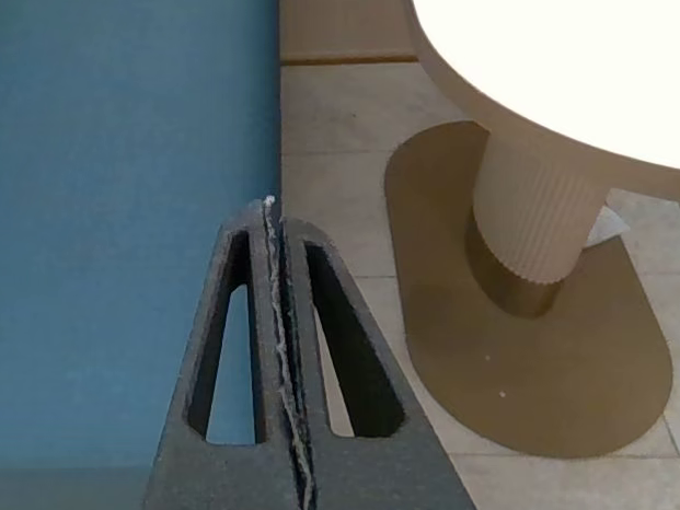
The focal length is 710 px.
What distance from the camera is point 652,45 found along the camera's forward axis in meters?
0.420

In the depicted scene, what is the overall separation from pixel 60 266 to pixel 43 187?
0.118 metres

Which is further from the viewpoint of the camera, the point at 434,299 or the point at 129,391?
the point at 434,299

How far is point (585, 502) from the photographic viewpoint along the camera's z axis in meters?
1.040

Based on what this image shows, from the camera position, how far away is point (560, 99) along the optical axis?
1.243 ft

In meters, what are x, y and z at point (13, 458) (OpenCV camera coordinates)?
(-0.248, 0.156, 0.515)

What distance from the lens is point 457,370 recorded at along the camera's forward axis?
1142 millimetres

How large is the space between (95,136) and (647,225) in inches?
39.60

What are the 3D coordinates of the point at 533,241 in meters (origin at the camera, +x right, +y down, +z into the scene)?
(0.271, -0.020, 1.106)

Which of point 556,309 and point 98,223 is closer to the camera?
point 98,223

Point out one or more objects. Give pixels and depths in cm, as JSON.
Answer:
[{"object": "blue bench seat", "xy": [27, 216], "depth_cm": 68.6}]

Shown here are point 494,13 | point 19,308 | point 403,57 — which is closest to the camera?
point 494,13

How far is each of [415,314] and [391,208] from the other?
0.777 feet

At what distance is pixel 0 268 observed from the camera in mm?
638

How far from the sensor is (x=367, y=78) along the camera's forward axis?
164.8 cm

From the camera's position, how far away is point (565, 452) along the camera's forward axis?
1064mm

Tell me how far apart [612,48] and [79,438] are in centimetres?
44.0

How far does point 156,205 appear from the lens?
2.303ft
